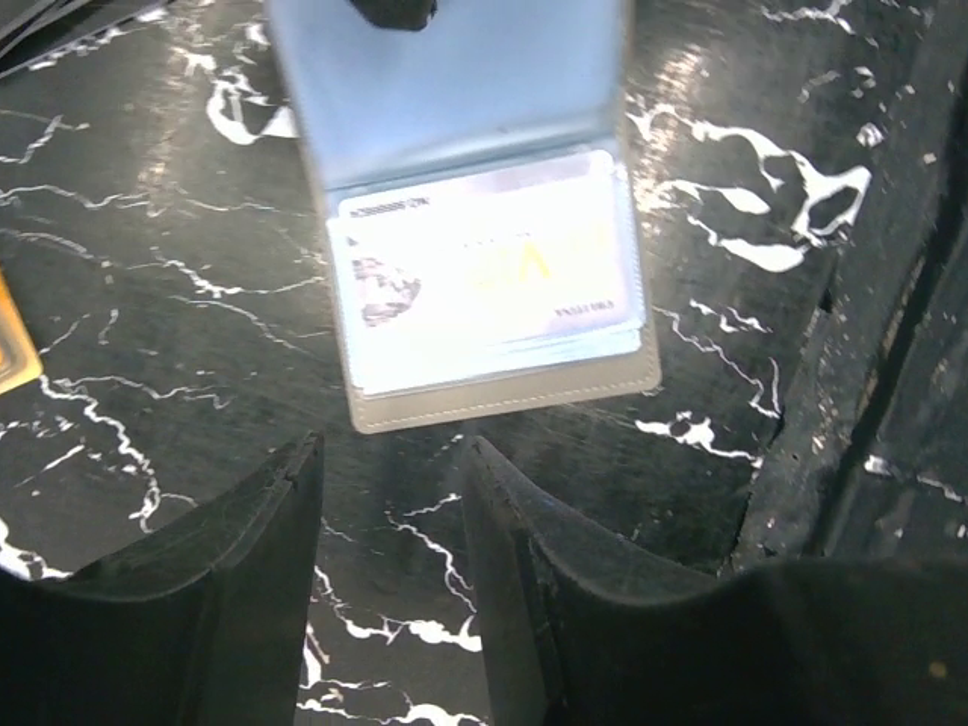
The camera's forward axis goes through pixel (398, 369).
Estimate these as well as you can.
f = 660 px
> Could you estimate how far the white VIP credit card is from the gripper's fingertips in each direction? Please give signed x, y, z in inches, where the axes are x right, y down, z forward.
(1.2, -2.1, 2.4)
